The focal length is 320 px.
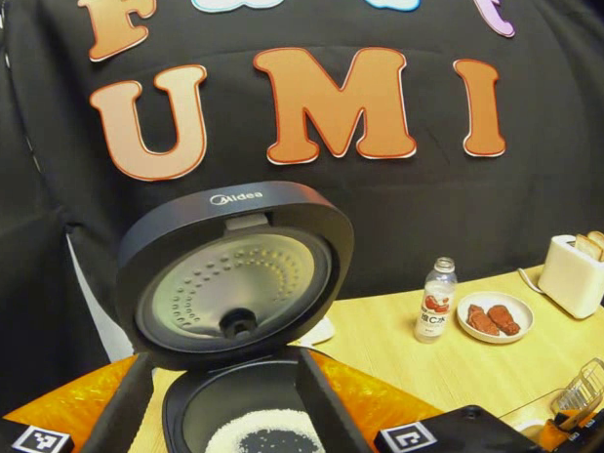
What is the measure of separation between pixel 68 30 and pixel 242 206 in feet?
2.995

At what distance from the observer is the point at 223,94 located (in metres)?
0.641

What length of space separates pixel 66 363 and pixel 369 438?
0.998 meters

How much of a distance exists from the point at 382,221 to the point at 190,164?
19.24 inches

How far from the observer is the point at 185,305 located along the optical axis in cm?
27.9

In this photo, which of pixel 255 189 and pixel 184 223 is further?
pixel 255 189

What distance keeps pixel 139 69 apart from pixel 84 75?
0.180 m

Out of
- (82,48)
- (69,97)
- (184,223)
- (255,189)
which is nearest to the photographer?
(184,223)

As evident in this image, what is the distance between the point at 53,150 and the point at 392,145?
3.063 ft

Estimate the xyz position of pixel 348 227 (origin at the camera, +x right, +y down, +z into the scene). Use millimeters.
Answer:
(42, 1, 276)

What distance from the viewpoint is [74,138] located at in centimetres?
69.1

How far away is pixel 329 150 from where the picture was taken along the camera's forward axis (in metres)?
0.688

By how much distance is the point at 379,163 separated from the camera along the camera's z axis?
695mm

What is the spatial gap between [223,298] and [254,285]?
0.034 metres

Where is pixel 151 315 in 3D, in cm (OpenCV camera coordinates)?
(-13.8, 9.8, 25.9)

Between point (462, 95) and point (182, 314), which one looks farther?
point (462, 95)

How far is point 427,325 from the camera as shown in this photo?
0.578 m

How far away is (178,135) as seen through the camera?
2.237 ft

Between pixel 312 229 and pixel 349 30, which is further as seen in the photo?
pixel 349 30

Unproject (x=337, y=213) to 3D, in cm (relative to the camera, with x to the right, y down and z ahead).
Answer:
(2.9, -1.2, 25.6)

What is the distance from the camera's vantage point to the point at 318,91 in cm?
63.8

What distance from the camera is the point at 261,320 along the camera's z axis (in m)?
0.350

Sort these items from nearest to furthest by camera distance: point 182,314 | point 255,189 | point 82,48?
1. point 255,189
2. point 182,314
3. point 82,48
